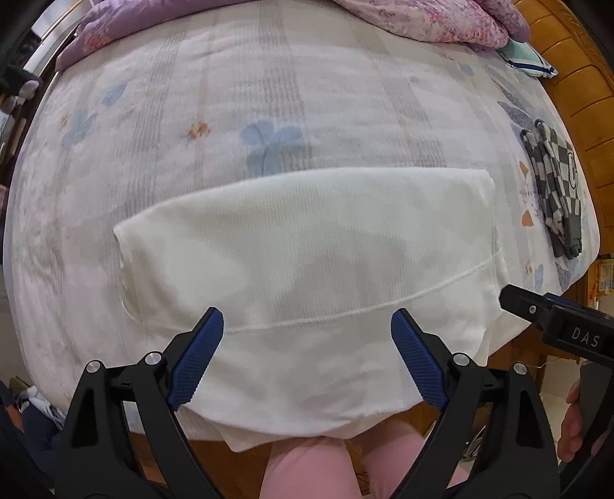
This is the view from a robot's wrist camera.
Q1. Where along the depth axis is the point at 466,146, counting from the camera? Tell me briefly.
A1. Around 38.0 cm.

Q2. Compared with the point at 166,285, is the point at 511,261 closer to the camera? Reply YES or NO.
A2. NO

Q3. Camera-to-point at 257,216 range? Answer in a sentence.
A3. The camera is 29.2 cm from the point at 257,216.

